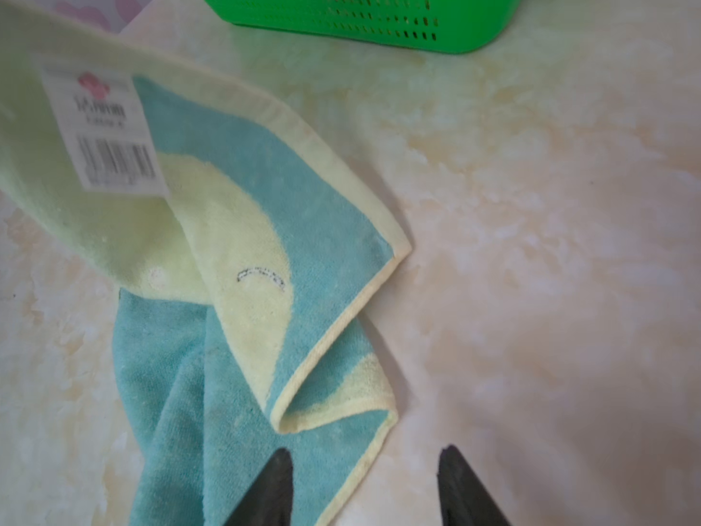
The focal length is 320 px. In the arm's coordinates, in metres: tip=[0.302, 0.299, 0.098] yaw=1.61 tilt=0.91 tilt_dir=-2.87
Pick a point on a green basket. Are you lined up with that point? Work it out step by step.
Green basket: at (452, 22)
Spot straight below the gripper: (403, 449)
Offset right in the image ≈ 0.053 m
Offset up in the image ≈ 0.235 m
Image right, in the arm's axes = (cos(yaw), sin(yaw)) = (cos(1.61), sin(1.61)) = (-0.039, 0.999)
Image up, in the arm's axes = (-sin(yaw), cos(yaw)) = (-0.999, -0.039)
Move = offset right * image right + offset up * image up = 0.053 * (-0.039, 0.999) + 0.235 * (-0.999, -0.039) = (-0.237, 0.044) m
Target = tip + move = (0.302, 0.299) + (-0.237, 0.044) = (0.065, 0.343) m
Length of the move = sqrt((-0.237)^2 + 0.044^2) = 0.241 m
Lined up (within 0.02 m)? 0.241 >= 0.02, so no
